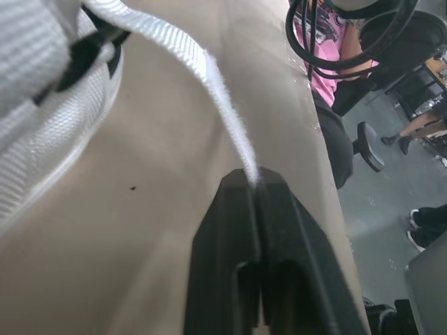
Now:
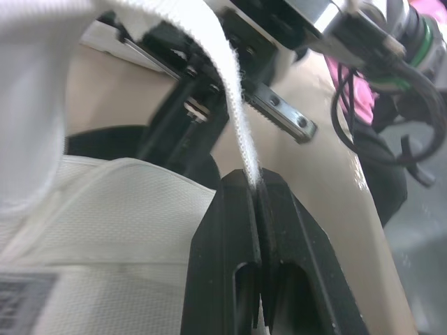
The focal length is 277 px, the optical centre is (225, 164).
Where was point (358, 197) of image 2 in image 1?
[308, 130]
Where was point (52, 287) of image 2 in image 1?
out of view
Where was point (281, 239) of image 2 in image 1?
on the gripper
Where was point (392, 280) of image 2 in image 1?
[336, 217]
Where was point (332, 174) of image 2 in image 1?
[281, 101]
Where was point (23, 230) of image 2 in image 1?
out of view
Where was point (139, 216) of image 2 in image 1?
out of view
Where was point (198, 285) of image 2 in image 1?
on the gripper
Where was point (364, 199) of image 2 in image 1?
[314, 134]
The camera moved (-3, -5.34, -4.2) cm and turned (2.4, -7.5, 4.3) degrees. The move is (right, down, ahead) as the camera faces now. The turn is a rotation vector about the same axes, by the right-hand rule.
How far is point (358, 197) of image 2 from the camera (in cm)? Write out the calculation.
Same point in image 1: (308, 130)
Lens distortion: small
Without the rotation = (308, 130) rotated by (-2.4, 7.5, -4.3) degrees = (346, 133)
Shift in y = 133 - 197 = -64 px
Pixels from centre = 133 - 164 = -31 px
Depth = (focal length × move down - pixels from centre × move ahead) / shift = (277 × (-5.34) - (-31) × (-4.2)) / (-64) = (-1479.18 - 130.2) / (-64) = -1609.38 / (-64) = 25.1 cm
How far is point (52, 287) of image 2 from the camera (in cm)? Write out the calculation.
Same point in image 1: out of view, so can't triangulate
Estimated depth ≈ 7.4 cm
